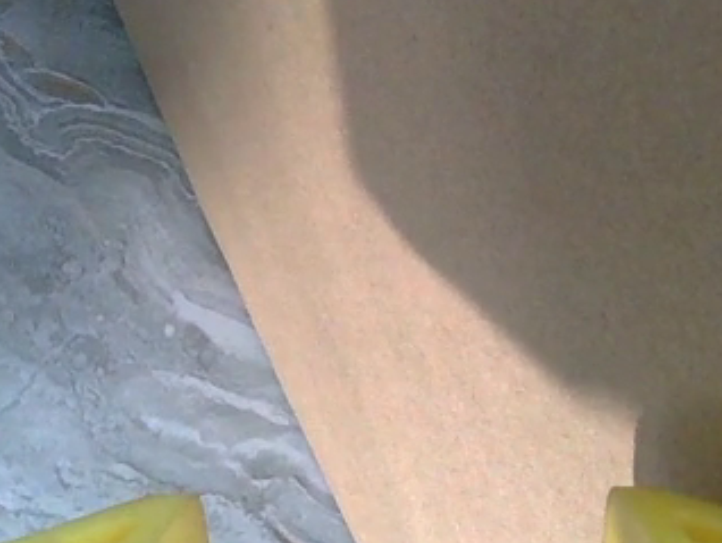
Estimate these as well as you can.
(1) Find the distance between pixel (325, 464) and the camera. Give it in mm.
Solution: 201
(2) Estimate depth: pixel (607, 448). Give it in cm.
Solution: 9.9
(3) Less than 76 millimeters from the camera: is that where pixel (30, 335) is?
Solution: Nope.
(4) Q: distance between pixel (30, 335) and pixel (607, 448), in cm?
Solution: 12.9
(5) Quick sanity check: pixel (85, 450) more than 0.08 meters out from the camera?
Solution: Yep.
